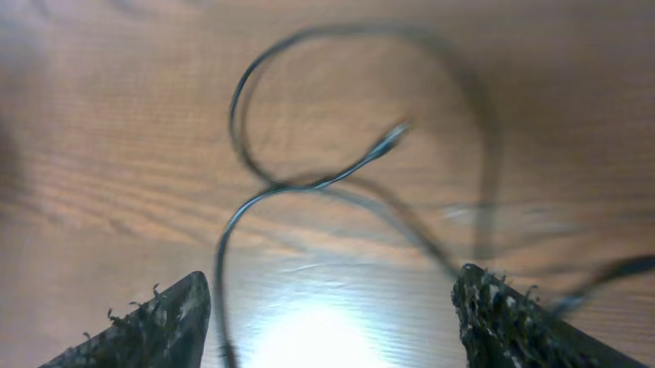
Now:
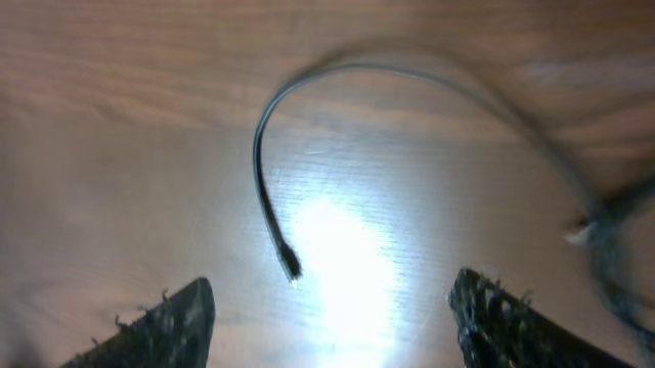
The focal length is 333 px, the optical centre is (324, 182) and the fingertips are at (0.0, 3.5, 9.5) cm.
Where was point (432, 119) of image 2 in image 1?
[379, 246]
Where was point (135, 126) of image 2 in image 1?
[137, 239]
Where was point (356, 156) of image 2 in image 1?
[319, 276]
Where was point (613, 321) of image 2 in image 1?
out of view
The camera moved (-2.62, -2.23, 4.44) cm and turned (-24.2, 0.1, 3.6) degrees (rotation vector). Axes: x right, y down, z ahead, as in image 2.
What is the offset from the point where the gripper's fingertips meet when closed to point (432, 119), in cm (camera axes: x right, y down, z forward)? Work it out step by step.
In image 1: (379, 246)
Lens distortion: small
Without the rotation = (379, 246) rotated by (24.2, -0.1, -3.6) degrees = (378, 100)
Parallax in x = 378 - 432 = -54 px
Pixels from centre = 378 - 324 = 54 px
Depth = (focal length × move right - pixels from centre × move ahead) / parallax = (333 × (-2.62) - 54 × 4.44) / (-54) = (-872.46 - 239.76) / (-54) = -1112.22 / (-54) = 20.6 cm
Right of the camera = (x - centre x) × depth / focal length = (432 - 324) × 20.6 / 333 = 6.7 cm
Down from the camera = (y - centre y) × depth / focal length = (119 - 182) × 20.6 / 333 = -3.9 cm
Offset = (right, down, depth) - fingertips = (6.7, -3.9, 20.6) - (0.0, 3.5, 9.5) = (6.7, -7.4, 11.1) cm
Would the fingertips close on that exact spot? no
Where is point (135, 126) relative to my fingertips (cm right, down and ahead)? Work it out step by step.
In image 1: (137, 239)
Lens distortion: small, but the parallax is too slight for a reliable depth
Depth ≈ 26.3 cm
Right of the camera = (x - centre x) × depth / focal length = (135 - 324) × 26.3 / 333 = -14.9 cm
Down from the camera = (y - centre y) × depth / focal length = (126 - 182) × 26.3 / 333 = -4.4 cm
Offset = (right, down, depth) - fingertips = (-14.9, -4.4, 26.3) - (0.0, 3.5, 9.5) = (-14.9, -7.9, 16.8) cm
Would the fingertips close on that exact spot? no
